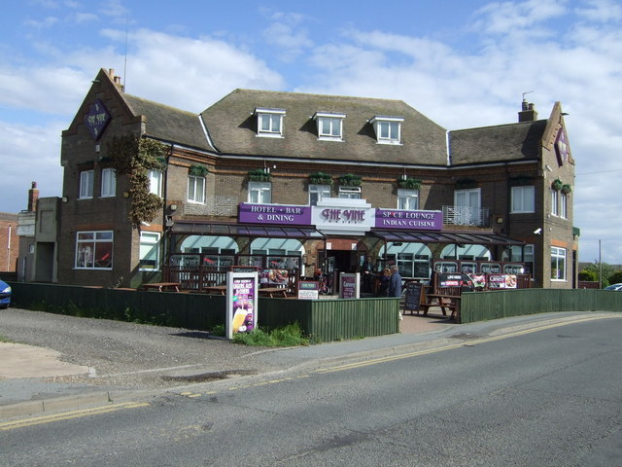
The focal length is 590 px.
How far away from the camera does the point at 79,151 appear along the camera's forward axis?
28594 mm

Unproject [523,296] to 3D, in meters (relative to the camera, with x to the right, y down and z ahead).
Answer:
(8.43, 2.49, 23.48)

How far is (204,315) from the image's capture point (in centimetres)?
1598

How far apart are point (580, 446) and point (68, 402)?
6327 millimetres

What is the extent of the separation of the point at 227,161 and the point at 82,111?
737cm

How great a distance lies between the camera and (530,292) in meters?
24.1

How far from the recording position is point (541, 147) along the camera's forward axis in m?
29.9

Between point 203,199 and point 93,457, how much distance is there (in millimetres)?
24161

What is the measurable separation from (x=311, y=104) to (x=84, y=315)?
2034cm

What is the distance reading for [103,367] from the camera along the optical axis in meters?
10.5

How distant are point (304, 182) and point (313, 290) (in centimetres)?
1184

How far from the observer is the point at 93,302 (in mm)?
18688

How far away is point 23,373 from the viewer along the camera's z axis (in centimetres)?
957

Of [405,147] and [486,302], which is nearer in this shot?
[486,302]

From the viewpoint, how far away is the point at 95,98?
28.2 m

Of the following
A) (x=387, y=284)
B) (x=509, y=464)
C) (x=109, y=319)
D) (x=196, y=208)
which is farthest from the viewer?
(x=196, y=208)

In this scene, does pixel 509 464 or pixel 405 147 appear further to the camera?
pixel 405 147

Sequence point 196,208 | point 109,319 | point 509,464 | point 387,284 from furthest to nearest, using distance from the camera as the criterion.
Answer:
point 196,208
point 387,284
point 109,319
point 509,464

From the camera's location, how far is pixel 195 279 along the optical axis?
21922mm

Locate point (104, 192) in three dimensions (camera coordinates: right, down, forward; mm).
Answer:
(-9550, -1910, 27344)

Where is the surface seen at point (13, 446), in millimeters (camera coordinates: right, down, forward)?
(-3091, 2204, 6137)

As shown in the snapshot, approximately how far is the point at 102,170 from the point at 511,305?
18.9 meters

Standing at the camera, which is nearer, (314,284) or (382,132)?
(314,284)
